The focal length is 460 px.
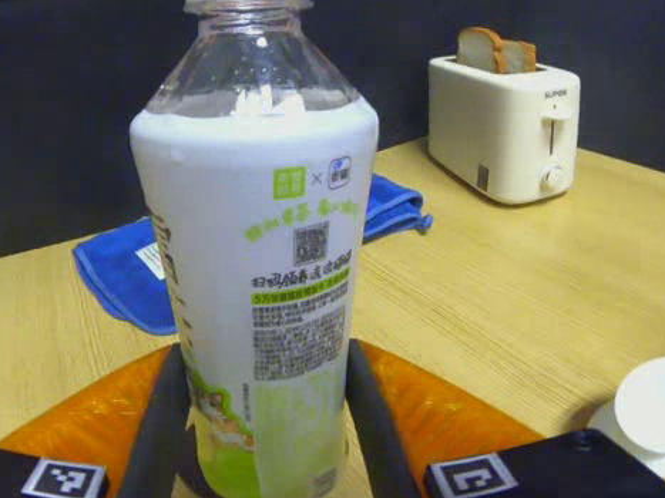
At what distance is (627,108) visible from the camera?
78.8 centimetres

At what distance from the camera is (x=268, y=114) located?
0.088m

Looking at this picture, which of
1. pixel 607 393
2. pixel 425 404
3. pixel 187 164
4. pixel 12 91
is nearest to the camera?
pixel 187 164

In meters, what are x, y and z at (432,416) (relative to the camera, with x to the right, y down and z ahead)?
(0.027, 0.050, 0.110)

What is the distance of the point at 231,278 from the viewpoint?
0.103 meters

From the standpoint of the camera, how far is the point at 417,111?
0.640m

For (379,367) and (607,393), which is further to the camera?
(607,393)

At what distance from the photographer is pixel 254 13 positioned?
91 mm

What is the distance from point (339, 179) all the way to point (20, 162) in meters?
0.444

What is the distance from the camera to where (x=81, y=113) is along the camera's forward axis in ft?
1.334

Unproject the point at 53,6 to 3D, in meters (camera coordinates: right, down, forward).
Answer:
(-0.281, -0.270, 0.334)

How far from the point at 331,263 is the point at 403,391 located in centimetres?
4.9

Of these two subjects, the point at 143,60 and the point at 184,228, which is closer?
the point at 184,228

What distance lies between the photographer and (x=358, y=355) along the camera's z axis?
148 mm

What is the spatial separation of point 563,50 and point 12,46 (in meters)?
0.901

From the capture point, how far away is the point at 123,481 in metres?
0.079

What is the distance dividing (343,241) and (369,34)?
1.775 ft

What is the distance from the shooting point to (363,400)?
128 mm

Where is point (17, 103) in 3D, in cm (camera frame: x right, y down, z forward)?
(-32.1, -15.7, 36.2)

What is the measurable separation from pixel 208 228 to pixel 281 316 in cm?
3.1

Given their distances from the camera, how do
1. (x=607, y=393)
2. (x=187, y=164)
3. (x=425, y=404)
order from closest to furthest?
(x=187, y=164) < (x=425, y=404) < (x=607, y=393)

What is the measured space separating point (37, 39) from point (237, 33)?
1.349 ft

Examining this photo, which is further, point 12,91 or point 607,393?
point 12,91
